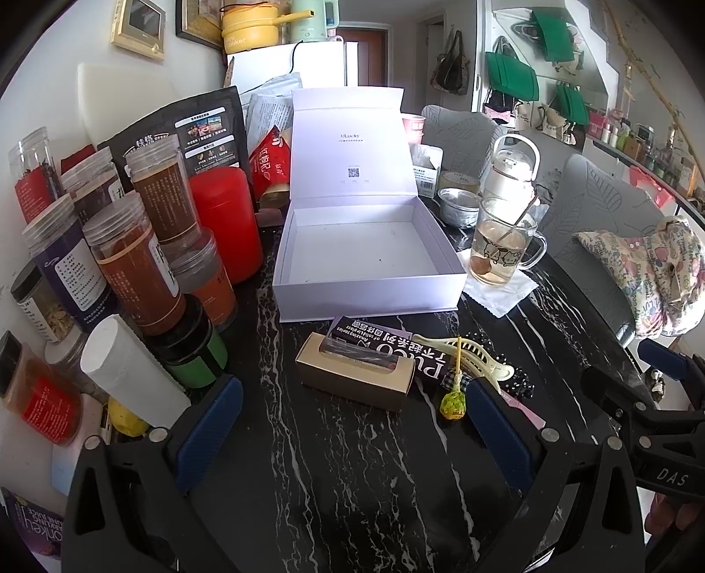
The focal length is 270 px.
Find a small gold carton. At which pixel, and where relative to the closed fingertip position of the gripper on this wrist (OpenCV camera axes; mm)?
(352, 374), offset (1, 29, 90)

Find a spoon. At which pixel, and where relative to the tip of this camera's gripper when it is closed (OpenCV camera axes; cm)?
(480, 264), offset (18.2, -8.2, 21.7)

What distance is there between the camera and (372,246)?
422mm

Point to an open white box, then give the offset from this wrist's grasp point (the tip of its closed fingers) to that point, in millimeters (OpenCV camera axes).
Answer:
[365,251], offset (22, -108, 283)

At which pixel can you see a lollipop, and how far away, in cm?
(453, 396), 22.2 cm

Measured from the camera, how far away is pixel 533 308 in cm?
32.9

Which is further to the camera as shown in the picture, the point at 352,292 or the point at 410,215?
the point at 410,215

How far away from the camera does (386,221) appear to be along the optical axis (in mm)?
476

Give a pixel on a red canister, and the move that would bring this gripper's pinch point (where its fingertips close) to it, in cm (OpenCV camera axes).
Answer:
(225,220), offset (-15.4, -13.0, 16.7)

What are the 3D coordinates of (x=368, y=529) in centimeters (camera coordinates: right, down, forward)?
(1.4, 18.8, 16.0)

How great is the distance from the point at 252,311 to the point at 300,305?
0.077 m

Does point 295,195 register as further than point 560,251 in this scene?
No

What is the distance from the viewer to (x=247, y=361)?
11.00 inches

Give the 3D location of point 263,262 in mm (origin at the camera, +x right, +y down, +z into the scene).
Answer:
(-137, -56, 404)

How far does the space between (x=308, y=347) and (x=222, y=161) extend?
0.330 m

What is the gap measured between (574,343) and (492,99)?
201.0 centimetres

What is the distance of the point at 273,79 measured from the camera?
18.59 inches

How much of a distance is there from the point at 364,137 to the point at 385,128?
5.2 centimetres

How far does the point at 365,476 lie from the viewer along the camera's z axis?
0.195m

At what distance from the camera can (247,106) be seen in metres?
0.516

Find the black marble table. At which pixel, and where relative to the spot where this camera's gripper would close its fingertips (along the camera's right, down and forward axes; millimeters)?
(352,462), offset (2, 108, 75)

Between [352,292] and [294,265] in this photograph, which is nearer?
[352,292]

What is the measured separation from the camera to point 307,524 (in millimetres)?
163
